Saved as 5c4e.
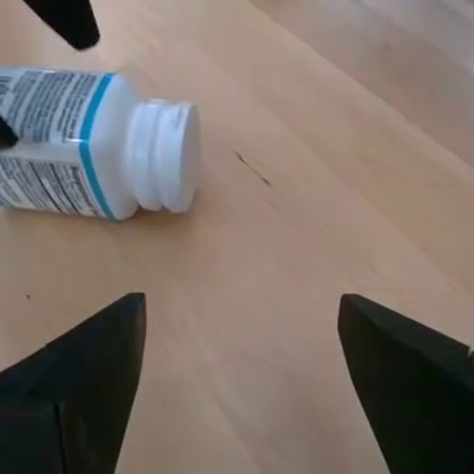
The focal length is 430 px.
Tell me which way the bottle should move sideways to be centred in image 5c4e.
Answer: right
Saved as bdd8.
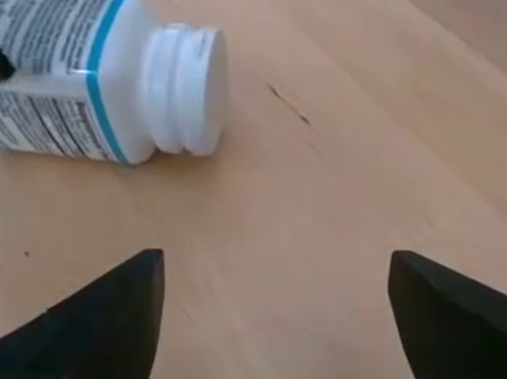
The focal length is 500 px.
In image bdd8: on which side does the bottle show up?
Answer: left
